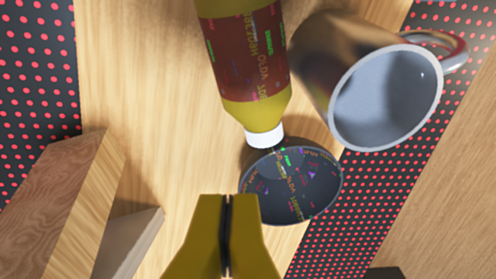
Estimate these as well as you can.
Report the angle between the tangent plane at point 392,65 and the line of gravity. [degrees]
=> Approx. 0 deg.
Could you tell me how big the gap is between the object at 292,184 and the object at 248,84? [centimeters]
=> Approx. 0.3 cm.
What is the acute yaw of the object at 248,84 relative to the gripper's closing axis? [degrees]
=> Approx. 80 deg.
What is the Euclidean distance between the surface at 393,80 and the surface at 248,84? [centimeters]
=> Approx. 10.1 cm.
